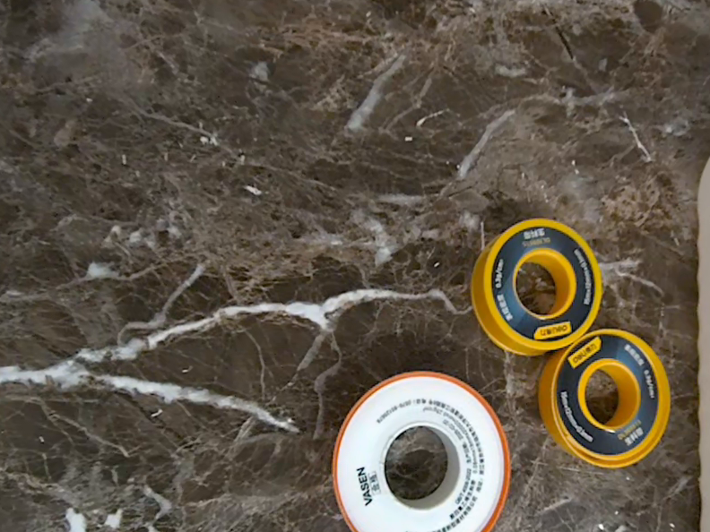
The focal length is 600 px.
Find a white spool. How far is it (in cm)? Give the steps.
Position in the image: (431, 529)
Endpoints: (333, 469), (508, 469)
Size in pixels = 508 − 333 = 175 px
Actual size ≈ 7.0 cm
Depth = focal length × actual size ÷ size in pixels = 600 × 7.0 ÷ 175 = 24.0 cm
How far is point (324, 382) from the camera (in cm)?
25.9
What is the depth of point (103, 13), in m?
0.255
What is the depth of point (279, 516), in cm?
25.1
